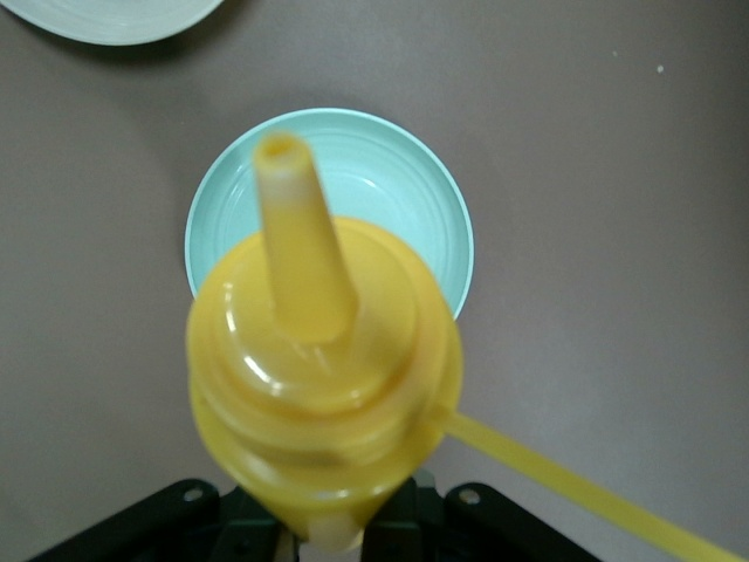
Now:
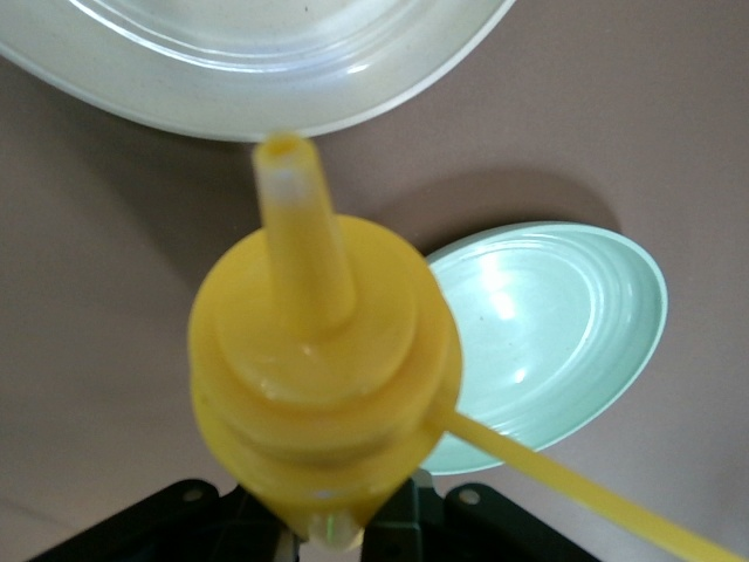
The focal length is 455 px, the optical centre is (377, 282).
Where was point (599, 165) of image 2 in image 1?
[378, 88]
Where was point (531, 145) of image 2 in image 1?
[319, 73]
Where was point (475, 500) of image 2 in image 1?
on the gripper
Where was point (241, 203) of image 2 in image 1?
[130, 114]
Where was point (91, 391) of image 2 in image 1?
[29, 270]
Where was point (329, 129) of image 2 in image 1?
[157, 39]
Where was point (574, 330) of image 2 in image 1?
[410, 242]
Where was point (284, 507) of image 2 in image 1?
on the gripper
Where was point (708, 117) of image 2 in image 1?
[453, 52]
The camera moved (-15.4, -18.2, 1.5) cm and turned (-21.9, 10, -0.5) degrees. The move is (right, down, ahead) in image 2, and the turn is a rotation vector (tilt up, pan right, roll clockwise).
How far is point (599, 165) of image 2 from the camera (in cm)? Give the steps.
Match in image 1: (378, 88)
Lens distortion: small
With the camera's turn undone = (378, 88) rotated by (21.9, -10, 0.5) degrees = (288, -180)
Disparity in y = -180 - 165 = -345 px
Pixels from centre = -180 - 282 = -462 px
Depth = (focal length · move down - pixels from centre · move ahead) / disparity = (455 · (-18.2) - (-462) · 1.5) / (-345) = (-8281 - (-693)) / (-345) = -7588 / (-345) = 22.0 cm
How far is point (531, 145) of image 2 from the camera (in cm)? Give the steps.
Match in image 1: (319, 73)
Lens distortion: small
With the camera's turn undone = (319, 73) rotated by (21.9, -10, 0.5) degrees = (204, -220)
Disparity in y = -220 - 145 = -365 px
Pixels from centre = -220 - 282 = -502 px
Depth = (focal length · move down - pixels from centre · move ahead) / disparity = (455 · (-18.2) - (-502) · 1.5) / (-365) = (-8281 - (-753)) / (-365) = -7528 / (-365) = 20.6 cm
